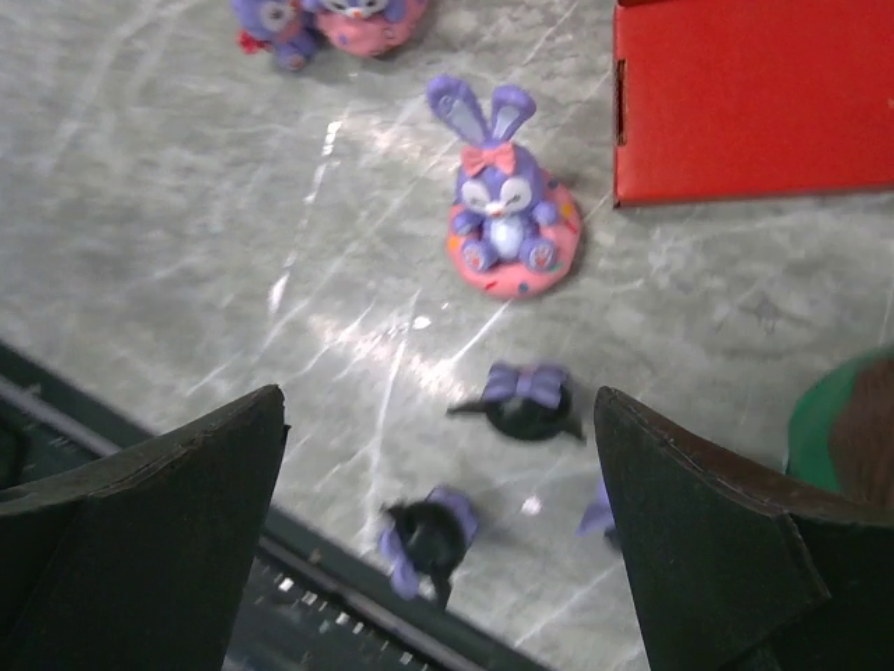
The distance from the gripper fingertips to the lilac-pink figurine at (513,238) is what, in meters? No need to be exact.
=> 0.11
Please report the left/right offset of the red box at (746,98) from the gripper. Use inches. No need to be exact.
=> right 5
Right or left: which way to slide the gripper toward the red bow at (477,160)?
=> right
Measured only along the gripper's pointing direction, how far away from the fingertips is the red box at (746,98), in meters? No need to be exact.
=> 0.12
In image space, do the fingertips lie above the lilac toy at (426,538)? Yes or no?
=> yes
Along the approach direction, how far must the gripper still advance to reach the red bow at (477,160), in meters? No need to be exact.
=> 0.11
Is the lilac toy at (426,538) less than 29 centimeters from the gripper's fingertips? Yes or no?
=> yes
